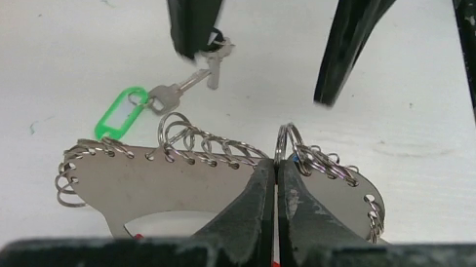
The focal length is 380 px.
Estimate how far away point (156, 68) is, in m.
0.29
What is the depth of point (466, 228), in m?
0.22
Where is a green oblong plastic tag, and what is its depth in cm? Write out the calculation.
Pixel: (128, 104)
Edge pixels: (105, 135), (142, 87)
Size in pixels = √((142 − 105)² + (135 − 87)²) = 61 px
True size ≈ 4.4 cm
Depth = focal length × true size ÷ size in pixels = 380 × 4.4 ÷ 61 = 27.4 cm
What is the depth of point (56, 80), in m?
0.29
